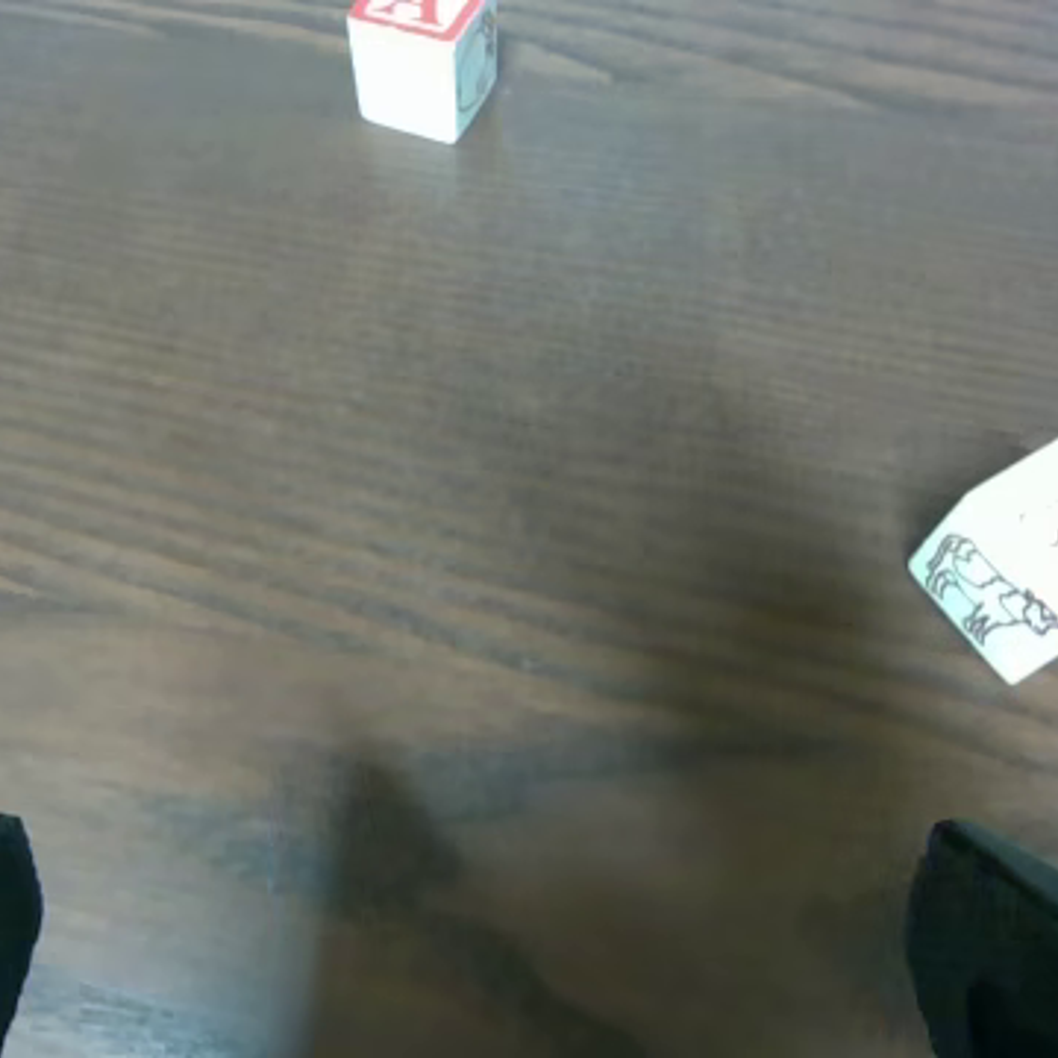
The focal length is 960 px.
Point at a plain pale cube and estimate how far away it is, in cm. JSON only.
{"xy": [427, 57], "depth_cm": 23.9}
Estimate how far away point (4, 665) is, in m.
0.19
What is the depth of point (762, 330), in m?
0.23
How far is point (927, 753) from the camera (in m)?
0.18
